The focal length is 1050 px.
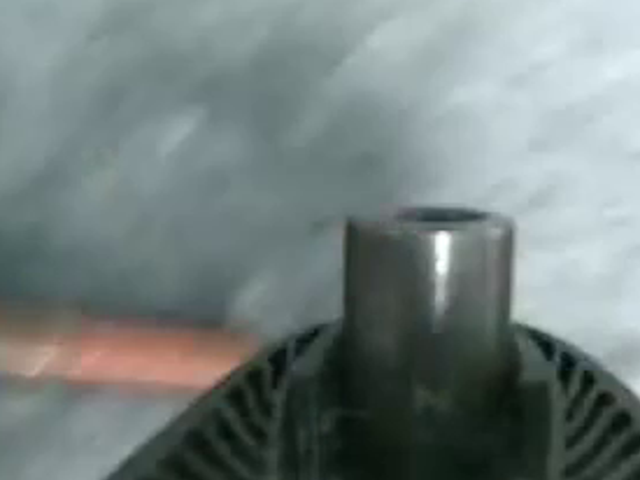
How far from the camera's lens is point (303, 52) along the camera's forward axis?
0.184 m

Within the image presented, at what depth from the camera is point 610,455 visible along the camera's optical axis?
101 millimetres

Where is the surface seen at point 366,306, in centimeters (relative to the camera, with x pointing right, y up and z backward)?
(0.5, -0.7, -11.6)

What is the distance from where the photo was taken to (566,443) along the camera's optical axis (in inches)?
4.15

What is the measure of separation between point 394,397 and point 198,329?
0.065 m

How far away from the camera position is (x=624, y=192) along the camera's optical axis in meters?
0.182

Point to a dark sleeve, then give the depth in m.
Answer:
(434, 290), 0.112 m

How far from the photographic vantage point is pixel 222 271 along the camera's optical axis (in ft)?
0.579

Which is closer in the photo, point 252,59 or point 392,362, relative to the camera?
point 392,362

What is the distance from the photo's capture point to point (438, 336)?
4.45 inches

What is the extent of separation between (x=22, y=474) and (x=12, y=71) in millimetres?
64

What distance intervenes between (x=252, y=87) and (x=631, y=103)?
0.068 metres

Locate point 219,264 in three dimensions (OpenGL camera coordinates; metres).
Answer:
(-0.016, -0.004, -0.177)

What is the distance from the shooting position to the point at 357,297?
0.117 meters

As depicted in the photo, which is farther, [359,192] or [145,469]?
[359,192]

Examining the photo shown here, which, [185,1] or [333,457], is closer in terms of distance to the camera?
[333,457]

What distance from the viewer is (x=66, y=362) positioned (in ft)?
0.551
